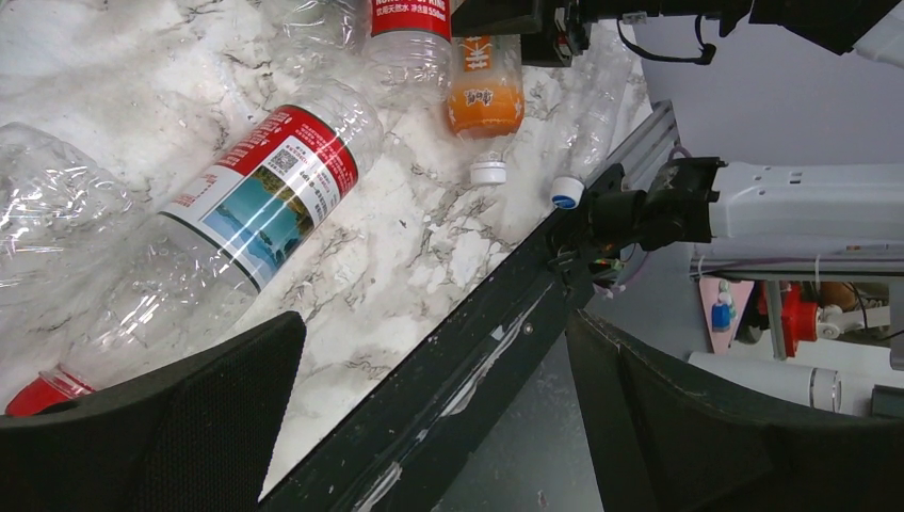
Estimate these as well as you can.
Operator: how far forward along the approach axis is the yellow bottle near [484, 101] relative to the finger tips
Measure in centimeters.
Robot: approximately 25cm
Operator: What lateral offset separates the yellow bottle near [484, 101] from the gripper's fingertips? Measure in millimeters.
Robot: right 31mm
